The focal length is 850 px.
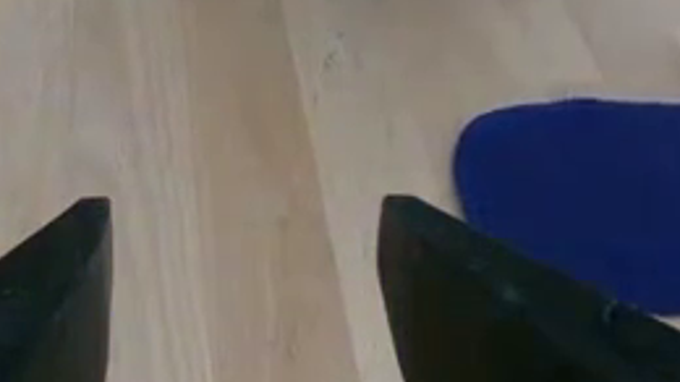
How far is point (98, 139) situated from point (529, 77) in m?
0.192

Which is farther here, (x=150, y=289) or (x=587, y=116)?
(x=587, y=116)

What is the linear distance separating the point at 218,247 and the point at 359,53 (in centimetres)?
12.0

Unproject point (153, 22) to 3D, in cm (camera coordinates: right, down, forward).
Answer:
(-8.1, -7.3, 35.6)

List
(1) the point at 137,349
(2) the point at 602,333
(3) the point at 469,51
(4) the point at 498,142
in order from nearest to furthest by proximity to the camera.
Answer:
(2) the point at 602,333 → (1) the point at 137,349 → (4) the point at 498,142 → (3) the point at 469,51

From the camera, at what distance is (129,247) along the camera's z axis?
291mm

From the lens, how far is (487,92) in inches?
14.95

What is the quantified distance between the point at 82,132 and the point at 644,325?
268 millimetres

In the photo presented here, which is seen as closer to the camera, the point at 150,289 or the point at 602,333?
the point at 602,333

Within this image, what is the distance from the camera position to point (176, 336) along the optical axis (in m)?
0.278

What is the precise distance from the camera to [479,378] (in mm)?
86

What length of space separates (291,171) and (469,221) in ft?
0.223

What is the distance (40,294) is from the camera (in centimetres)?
7.4

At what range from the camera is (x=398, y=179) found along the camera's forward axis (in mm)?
340

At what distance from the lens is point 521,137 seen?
0.364 m

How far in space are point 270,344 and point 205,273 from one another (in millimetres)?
32

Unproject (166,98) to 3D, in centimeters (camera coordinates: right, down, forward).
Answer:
(-7.0, -3.7, 33.4)

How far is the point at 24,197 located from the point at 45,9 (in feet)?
0.321

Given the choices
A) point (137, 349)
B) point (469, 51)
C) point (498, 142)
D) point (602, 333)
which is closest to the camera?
point (602, 333)

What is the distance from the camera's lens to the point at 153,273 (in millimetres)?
289

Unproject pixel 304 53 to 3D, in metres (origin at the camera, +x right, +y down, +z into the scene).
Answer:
(-0.016, -0.059, 0.367)

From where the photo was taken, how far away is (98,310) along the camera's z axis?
0.295 feet
